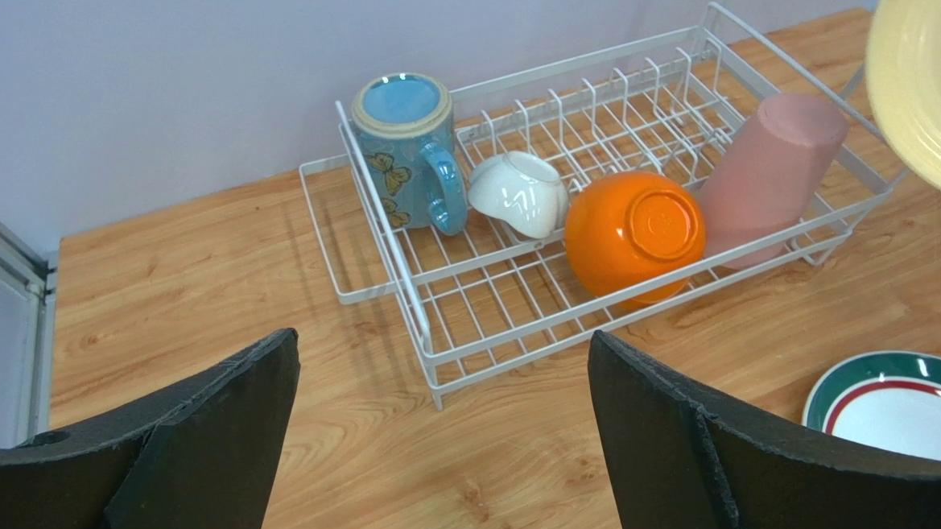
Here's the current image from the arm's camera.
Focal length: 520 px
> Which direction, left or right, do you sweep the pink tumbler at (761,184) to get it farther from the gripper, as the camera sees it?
Right
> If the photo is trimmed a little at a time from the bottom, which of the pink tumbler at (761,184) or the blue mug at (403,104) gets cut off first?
The pink tumbler
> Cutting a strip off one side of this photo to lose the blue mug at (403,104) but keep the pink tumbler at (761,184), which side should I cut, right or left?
Left
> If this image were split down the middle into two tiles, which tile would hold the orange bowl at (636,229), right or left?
Right
